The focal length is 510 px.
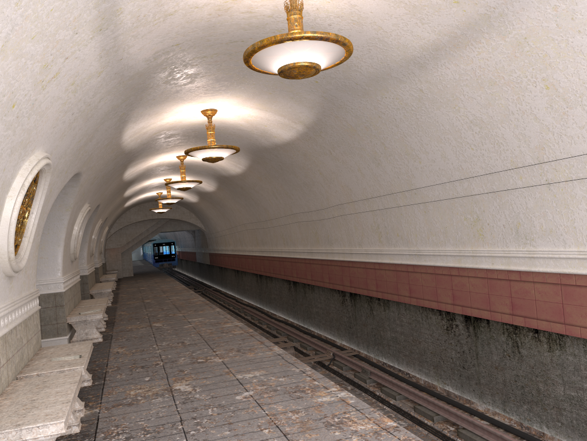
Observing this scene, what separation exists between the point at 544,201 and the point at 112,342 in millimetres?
7285

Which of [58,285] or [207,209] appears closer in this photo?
[58,285]

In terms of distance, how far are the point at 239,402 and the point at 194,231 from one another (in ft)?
99.0

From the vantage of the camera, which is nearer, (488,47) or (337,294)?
(488,47)

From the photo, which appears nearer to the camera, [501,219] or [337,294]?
[501,219]

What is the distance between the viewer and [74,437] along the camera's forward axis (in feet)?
14.9

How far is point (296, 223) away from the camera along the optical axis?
13.7 meters

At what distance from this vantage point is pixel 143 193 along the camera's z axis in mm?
21764

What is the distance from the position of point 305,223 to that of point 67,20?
985cm

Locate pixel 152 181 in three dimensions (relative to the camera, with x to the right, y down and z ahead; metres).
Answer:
(-5.04, -1.41, 18.20)

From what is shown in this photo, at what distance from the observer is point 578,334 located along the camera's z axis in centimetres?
541

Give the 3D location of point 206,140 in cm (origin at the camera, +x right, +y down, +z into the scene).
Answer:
(-206, -187, 1199)

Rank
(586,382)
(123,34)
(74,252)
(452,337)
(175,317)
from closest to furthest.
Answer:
(123,34) < (586,382) < (452,337) < (74,252) < (175,317)

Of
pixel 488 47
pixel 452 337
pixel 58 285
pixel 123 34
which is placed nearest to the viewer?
pixel 123 34

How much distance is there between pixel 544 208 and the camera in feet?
18.5

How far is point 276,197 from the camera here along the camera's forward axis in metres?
14.2

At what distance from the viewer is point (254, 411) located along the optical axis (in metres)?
4.83

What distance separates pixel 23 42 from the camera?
3.10m

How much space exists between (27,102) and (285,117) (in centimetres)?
577

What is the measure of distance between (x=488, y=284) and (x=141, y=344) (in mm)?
5647

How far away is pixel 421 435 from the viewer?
6707 mm

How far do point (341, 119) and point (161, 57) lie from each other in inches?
131

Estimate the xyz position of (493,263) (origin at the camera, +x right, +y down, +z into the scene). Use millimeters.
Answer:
(2583, 551, 6554)
